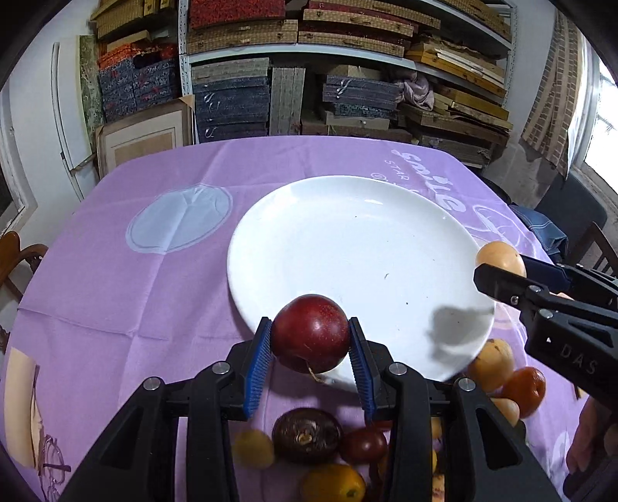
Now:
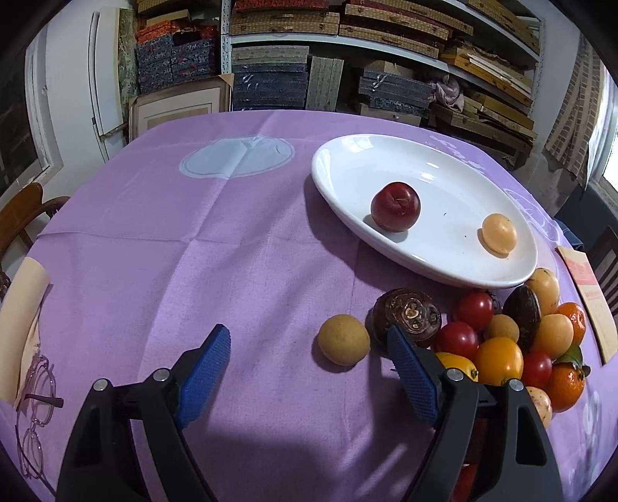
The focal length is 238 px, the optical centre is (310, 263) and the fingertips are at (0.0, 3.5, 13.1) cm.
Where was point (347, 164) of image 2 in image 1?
[272, 231]
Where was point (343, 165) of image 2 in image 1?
[265, 235]
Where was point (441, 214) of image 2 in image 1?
[383, 274]
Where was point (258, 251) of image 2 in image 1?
[185, 353]
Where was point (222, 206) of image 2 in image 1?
[159, 291]
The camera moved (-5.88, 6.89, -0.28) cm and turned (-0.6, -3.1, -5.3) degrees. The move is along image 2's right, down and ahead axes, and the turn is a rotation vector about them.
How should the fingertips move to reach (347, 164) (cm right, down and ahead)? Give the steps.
Same point in image 1: (272, 231)
Lens distortion: too large to triangulate
Depth ≈ 24.9 cm
Right of the camera ≈ 4.2 cm
Down from the camera ≈ -11.1 cm
From the fingertips = (right, down, depth) - fingertips = (4.2, -11.1, 24.9) - (0.0, 3.5, 13.1) = (4.2, -14.6, 11.8) cm
If I closed now, would that point be between the fingertips? no
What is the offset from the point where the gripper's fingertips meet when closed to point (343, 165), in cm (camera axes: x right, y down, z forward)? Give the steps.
Same point in image 1: (265, 235)
Lens distortion: too large to triangulate
Depth ≈ 24.5 cm
Right of the camera ≈ 3.7 cm
Down from the camera ≈ -10.8 cm
From the fingertips = (right, down, depth) - fingertips = (3.7, -10.8, 24.5) - (0.0, 3.5, 13.1) = (3.7, -14.3, 11.4) cm
If I closed now, would that point be between the fingertips? no
